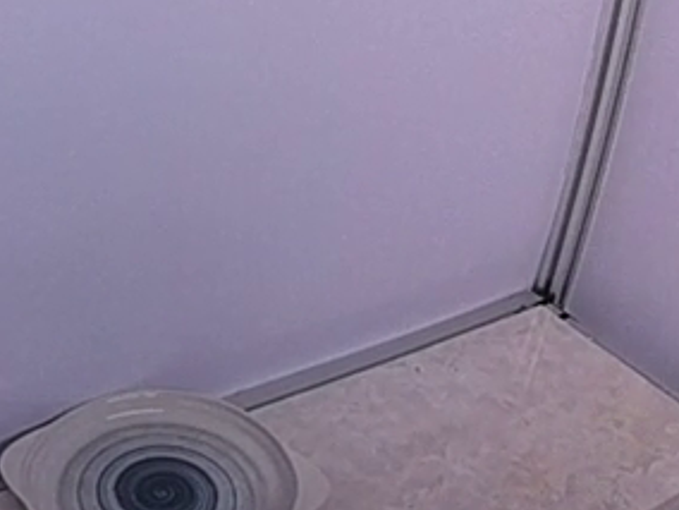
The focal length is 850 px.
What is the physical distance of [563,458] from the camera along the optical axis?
0.66m

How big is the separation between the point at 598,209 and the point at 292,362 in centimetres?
38.1

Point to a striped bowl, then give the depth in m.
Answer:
[154, 489], 0.550 m

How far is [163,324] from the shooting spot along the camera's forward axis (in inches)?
24.28

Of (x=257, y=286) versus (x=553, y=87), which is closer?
(x=257, y=286)

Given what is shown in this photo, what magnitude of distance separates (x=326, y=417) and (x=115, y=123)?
29.0 centimetres

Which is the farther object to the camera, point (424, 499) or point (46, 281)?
point (424, 499)

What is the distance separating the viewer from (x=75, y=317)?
1.843ft

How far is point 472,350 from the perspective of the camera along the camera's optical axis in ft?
2.55

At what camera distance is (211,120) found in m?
0.56

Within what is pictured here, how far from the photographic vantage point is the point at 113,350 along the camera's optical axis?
0.60 meters

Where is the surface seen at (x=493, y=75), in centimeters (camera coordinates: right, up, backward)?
(13.7, 15.6, -72.5)

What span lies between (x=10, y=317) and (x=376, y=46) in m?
0.33

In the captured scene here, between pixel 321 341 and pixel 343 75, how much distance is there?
241 millimetres

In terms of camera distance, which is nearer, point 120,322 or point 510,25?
point 120,322

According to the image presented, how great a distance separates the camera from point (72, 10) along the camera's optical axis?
462 mm

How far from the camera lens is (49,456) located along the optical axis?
1.799ft

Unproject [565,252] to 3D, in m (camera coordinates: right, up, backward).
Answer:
(0.248, 0.004, -0.908)
